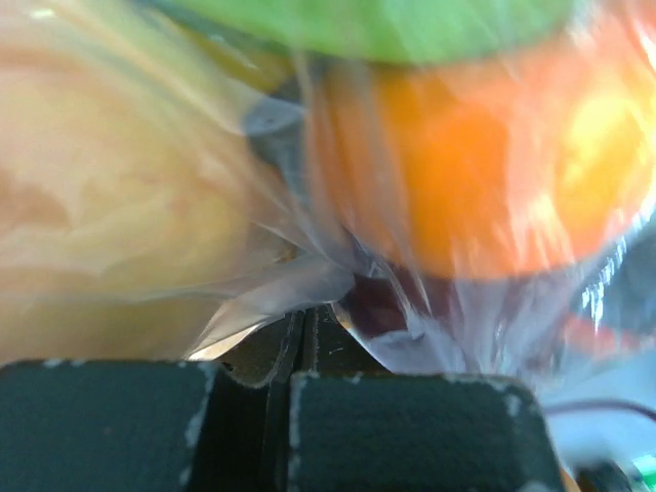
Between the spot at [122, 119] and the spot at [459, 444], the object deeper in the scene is the spot at [122, 119].
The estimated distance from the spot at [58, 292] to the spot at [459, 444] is 17 centimetres.
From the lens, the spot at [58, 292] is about 15 centimetres away.
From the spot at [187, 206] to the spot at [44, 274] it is 6 centimetres.
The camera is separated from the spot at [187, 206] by 16 centimetres.
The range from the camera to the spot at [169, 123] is 15 centimetres.
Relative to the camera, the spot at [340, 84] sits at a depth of 14 centimetres.
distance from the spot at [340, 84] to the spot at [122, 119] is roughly 8 centimetres
